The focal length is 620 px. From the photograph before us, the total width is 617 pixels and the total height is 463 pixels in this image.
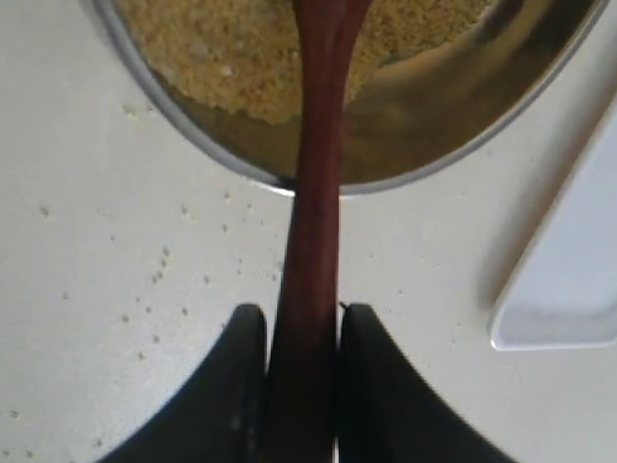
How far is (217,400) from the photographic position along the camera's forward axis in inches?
3.30

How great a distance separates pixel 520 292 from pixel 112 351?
24.1 cm

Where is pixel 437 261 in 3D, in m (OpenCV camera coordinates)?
(0.061, 0.014, 0.297)

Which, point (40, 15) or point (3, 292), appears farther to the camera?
point (3, 292)

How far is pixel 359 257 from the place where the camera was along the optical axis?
0.263 metres

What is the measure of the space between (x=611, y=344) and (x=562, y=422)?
0.101m

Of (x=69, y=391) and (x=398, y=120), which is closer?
(x=398, y=120)

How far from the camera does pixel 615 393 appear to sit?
1.878 ft

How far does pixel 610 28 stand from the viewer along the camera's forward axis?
27.9 cm

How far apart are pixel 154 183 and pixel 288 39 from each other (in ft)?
0.253

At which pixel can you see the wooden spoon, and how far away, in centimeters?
(316, 160), 10.6 centimeters

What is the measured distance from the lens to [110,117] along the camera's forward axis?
16.8 cm

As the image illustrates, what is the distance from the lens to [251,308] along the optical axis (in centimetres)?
11.5

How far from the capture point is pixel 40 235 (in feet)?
0.574

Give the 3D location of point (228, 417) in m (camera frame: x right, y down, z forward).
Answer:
(-0.010, 0.023, 0.080)

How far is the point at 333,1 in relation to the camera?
0.115m

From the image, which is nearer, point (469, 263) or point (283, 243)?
point (283, 243)

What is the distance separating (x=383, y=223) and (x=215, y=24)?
15.7 centimetres
